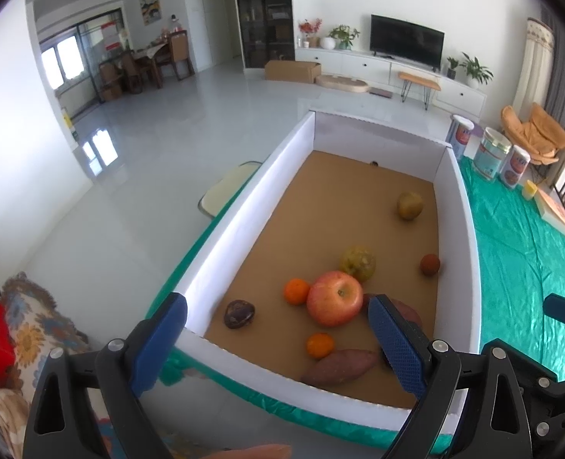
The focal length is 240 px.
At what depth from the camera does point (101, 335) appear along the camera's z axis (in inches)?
29.42

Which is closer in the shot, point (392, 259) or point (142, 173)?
point (392, 259)

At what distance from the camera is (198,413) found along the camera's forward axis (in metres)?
0.576

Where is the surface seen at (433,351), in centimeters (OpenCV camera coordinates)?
(5.3, 4.2, 6.3)

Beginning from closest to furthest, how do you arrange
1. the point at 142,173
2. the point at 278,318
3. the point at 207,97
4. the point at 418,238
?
the point at 278,318 < the point at 418,238 < the point at 142,173 < the point at 207,97

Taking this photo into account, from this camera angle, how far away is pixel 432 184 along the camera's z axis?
437mm

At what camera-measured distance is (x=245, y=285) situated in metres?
0.314

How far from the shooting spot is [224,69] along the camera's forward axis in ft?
10.600

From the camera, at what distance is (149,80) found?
3090 mm

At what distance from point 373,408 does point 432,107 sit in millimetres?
3011

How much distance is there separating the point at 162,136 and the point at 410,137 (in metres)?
2.025

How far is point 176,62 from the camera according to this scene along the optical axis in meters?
2.982

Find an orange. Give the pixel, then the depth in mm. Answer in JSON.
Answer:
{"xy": [296, 291], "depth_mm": 282}

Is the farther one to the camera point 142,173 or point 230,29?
point 230,29

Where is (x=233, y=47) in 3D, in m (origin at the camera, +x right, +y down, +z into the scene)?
(-0.934, -3.550, 3.560)

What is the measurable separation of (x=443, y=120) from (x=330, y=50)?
152.9 centimetres

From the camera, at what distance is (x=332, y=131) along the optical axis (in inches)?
18.16

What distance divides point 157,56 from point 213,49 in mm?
1066
